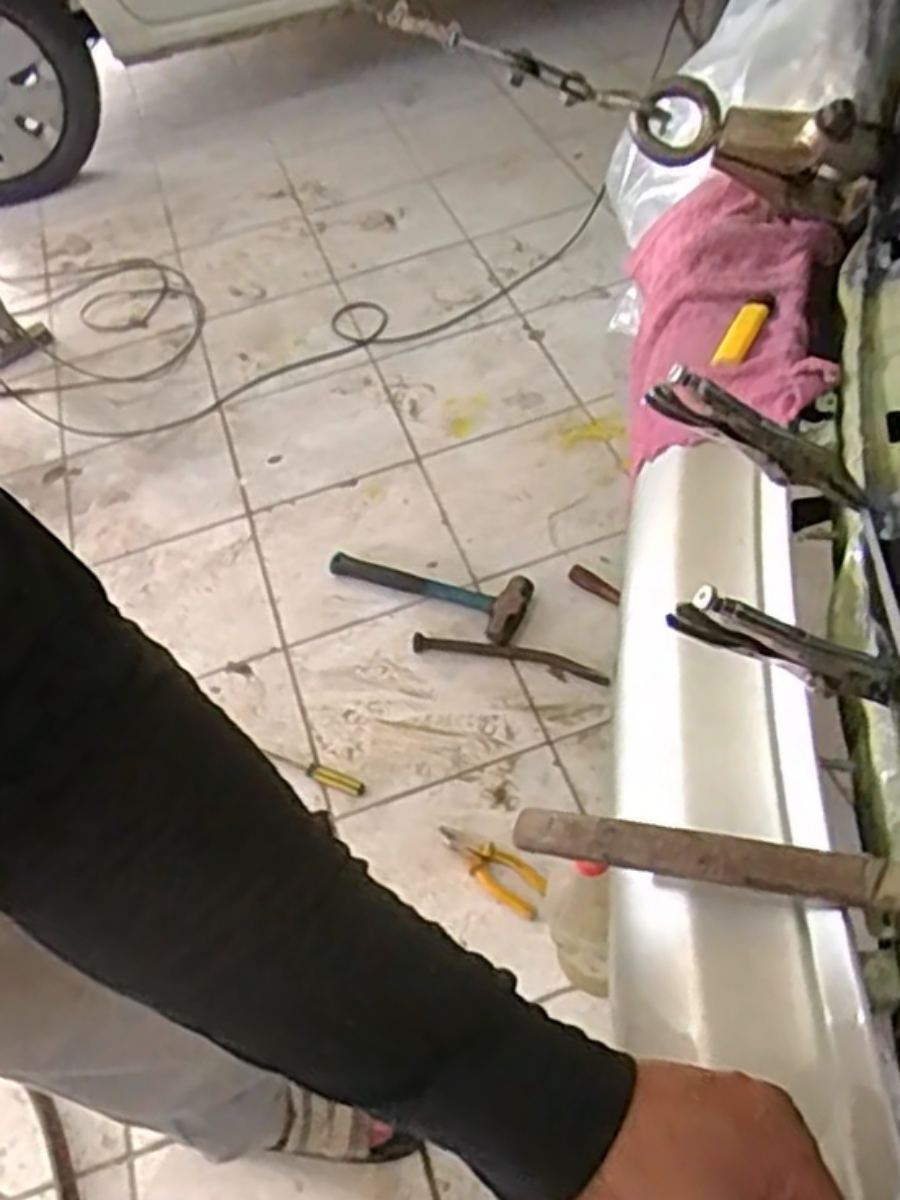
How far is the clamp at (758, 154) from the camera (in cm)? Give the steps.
Edge pixels: (636, 105), (882, 177)
Physical span: about 19.8 cm
Apparent span = sqrt((882 - 636)^2 + (177 - 105)^2) = 256 px
Focal length: about 980 px
Depth = focal length * physical span / apparent span = 980 * 19.8 / 256 = 75.8 cm
